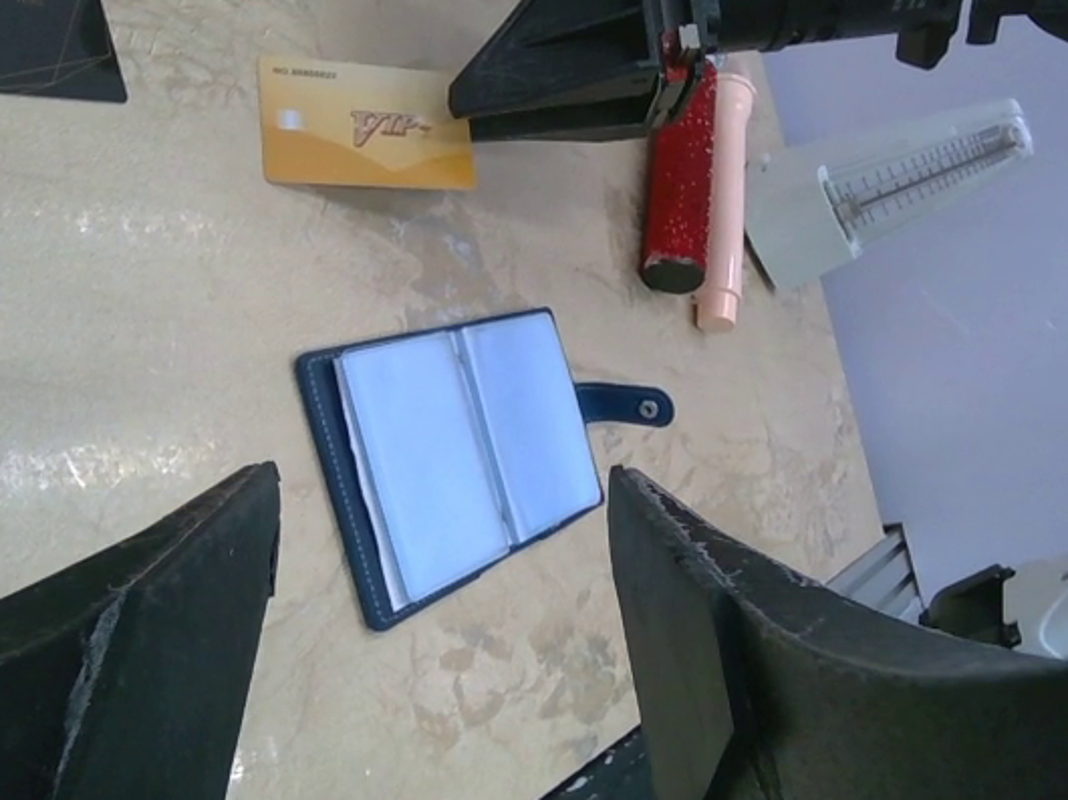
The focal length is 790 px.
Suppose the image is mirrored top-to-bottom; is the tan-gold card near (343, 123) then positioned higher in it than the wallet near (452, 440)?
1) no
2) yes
1
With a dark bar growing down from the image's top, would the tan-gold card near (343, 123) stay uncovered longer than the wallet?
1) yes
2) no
2
